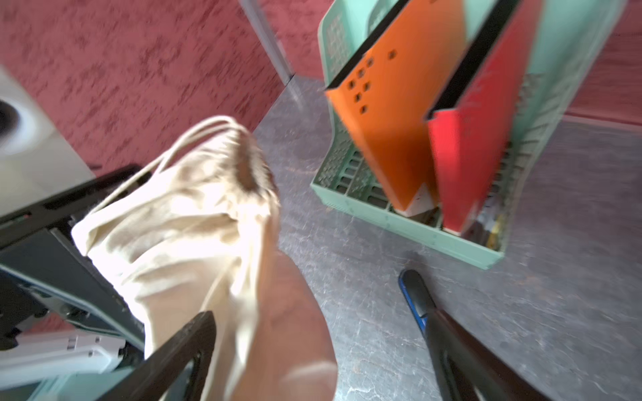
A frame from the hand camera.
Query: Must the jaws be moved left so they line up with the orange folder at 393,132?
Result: No.
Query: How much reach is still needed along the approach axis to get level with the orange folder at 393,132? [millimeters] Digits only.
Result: 221
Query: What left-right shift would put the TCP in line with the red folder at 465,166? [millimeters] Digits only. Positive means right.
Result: 148
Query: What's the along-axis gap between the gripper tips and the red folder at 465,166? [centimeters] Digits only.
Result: 15.4
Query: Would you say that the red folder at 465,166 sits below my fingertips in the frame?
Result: No.
